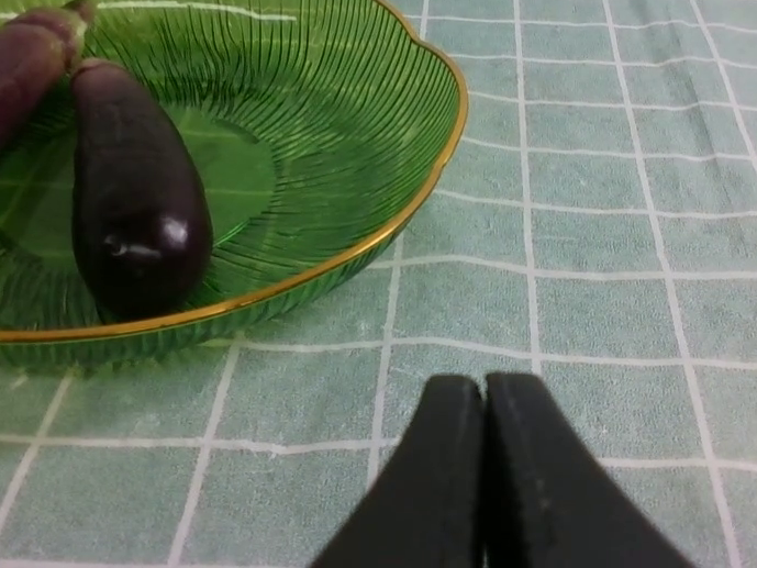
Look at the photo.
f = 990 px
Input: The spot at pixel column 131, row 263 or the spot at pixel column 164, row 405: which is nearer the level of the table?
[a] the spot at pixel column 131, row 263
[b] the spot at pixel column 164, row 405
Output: [b]
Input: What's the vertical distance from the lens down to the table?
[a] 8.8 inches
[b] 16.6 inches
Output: [a]
